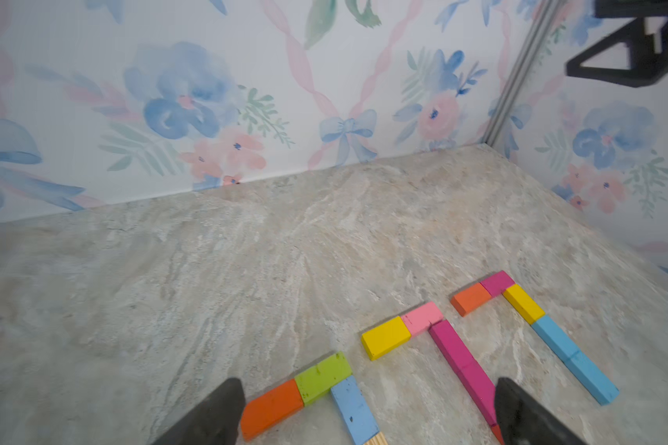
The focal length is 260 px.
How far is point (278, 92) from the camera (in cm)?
47.8
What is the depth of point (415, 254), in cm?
46.9
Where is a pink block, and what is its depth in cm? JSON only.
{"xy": [423, 316], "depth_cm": 37.2}
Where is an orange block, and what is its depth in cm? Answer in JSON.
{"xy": [280, 403], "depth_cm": 27.8}
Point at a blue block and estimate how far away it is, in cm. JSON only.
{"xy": [361, 422], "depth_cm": 27.7}
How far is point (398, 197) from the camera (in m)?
0.566
